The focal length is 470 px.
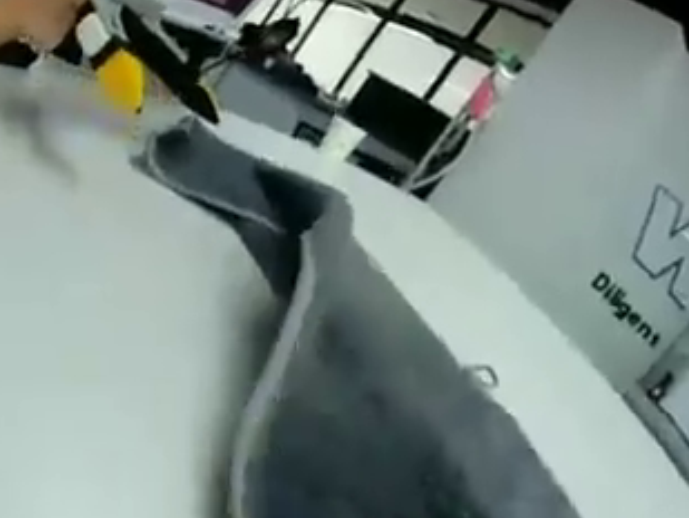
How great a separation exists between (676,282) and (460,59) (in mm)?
2606

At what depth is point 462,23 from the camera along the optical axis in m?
3.87

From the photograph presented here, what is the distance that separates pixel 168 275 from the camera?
0.26 metres

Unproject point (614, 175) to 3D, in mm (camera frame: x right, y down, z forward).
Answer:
(1589, -570, 2453)

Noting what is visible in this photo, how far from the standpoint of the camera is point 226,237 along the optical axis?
0.35 meters

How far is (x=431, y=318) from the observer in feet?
1.53

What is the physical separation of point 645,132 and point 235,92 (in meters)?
2.38

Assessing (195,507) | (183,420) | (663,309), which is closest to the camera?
(195,507)

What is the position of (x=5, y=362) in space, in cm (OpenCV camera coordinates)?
(-12.4, 3.3, 13.8)

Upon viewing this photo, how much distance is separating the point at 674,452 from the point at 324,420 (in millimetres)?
2225

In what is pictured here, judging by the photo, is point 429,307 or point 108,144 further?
point 429,307

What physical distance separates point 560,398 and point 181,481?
20.82 inches

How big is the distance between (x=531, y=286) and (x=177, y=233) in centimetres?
269.5

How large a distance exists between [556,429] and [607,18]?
10.054 feet

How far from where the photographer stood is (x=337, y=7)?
4895mm

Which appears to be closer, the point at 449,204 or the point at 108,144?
the point at 108,144

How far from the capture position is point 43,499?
107 millimetres

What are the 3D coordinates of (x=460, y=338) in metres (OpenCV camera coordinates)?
(0.120, 0.078, 0.472)

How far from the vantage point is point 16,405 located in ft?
0.42

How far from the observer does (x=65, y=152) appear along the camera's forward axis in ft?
1.05

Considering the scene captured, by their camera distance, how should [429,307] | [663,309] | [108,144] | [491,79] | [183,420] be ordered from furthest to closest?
[491,79] → [663,309] → [429,307] → [108,144] → [183,420]

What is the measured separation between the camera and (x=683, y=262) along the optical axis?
2153mm
